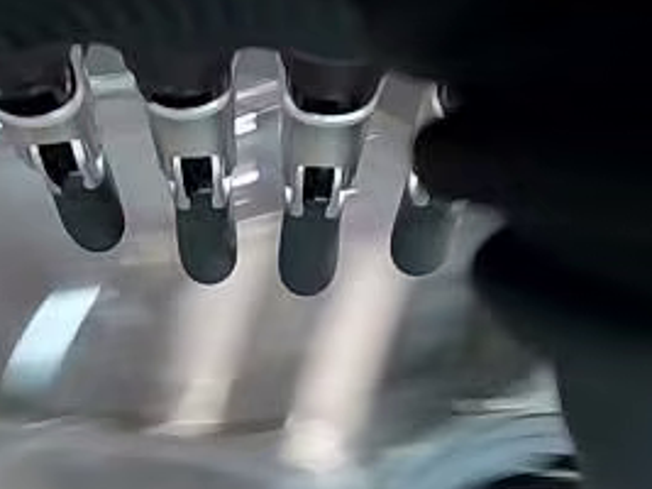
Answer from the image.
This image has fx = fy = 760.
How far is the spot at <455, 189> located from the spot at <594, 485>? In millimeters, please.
About 29 millimetres.
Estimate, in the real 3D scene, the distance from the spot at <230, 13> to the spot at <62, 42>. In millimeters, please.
About 23 millimetres.
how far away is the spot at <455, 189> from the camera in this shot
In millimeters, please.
About 71 millimetres.
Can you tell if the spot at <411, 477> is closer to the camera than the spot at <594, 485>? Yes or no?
No.
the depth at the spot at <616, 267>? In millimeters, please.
About 57 millimetres.
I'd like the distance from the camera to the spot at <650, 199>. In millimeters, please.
About 53 millimetres.
